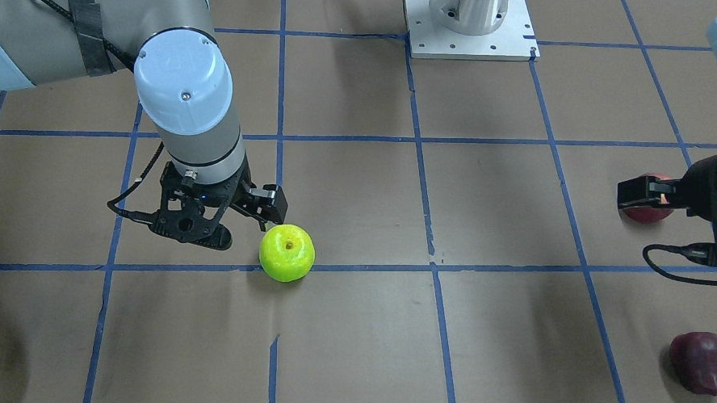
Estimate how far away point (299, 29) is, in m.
1.100
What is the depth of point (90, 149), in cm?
94.3
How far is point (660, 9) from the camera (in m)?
1.175
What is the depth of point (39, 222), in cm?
87.0
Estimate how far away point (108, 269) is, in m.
0.837
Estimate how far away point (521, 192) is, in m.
0.942
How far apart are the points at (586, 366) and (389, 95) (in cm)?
54.2
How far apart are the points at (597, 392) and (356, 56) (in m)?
0.688
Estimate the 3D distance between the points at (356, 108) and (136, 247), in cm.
44.2
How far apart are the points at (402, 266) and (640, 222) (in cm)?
40.1
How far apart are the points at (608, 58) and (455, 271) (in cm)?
56.9
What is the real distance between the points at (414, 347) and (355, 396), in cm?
10.9
